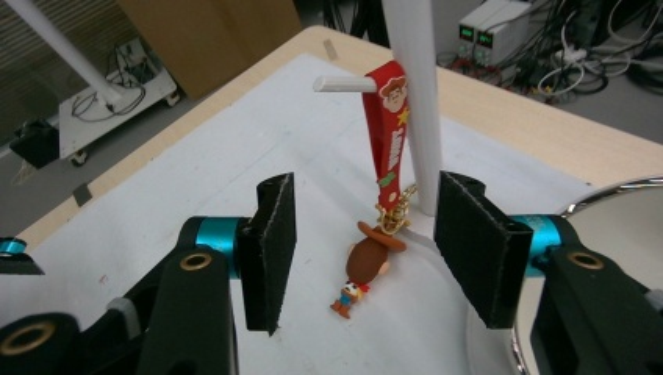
1. Which one is more distant from the lens: the keychain located at x=383, y=227 or the upright white post located at x=415, y=102? Reply in plain English.
Of the keychain located at x=383, y=227 and the upright white post located at x=415, y=102, the one with the larger depth is the keychain.
2. Where along the depth axis is the short white peg located at x=341, y=82, counting from the camera (inches)? Reply in plain English.
The short white peg located at x=341, y=82 appears at a camera distance of 5.9 inches.
3. what is distance between the keychain located at x=383, y=227 and the point at x=318, y=132
Measure in inches. Reply in plain English.
distance from the keychain located at x=383, y=227 to the point at x=318, y=132 is roughly 6.5 inches
4. The short white peg located at x=341, y=82 and the upright white post located at x=415, y=102: distance (inches)? Reply in plain English.
Taking depth into account, the short white peg located at x=341, y=82 and the upright white post located at x=415, y=102 are 1.8 inches apart.
5. Farther one, the point at x=318, y=132 or the point at x=562, y=16? Reply in plain English.
Ranking the point at x=318, y=132 and the point at x=562, y=16 by depth, the farther comes out as the point at x=562, y=16.
6. I need to know: is the point at x=71, y=150 nearer the camera than the point at x=476, y=47 is? Answer yes or no.
no
7. Which is the more faraway one, the point at x=197, y=199 or the point at x=555, y=67? Reply in plain English.
Between the point at x=197, y=199 and the point at x=555, y=67, the object deeper in the scene is the point at x=555, y=67.
